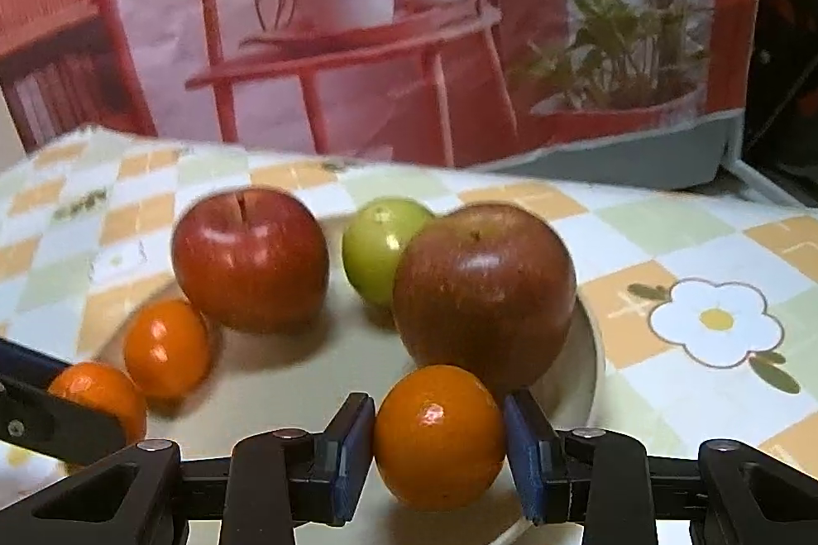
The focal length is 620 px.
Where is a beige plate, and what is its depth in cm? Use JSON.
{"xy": [268, 382], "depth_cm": 23.3}
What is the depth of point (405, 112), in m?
0.903
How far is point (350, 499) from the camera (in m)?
0.102
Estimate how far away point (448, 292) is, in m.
0.187
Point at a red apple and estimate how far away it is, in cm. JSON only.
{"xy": [250, 251], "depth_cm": 22.3}
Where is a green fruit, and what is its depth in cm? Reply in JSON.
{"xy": [378, 232], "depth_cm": 23.9}
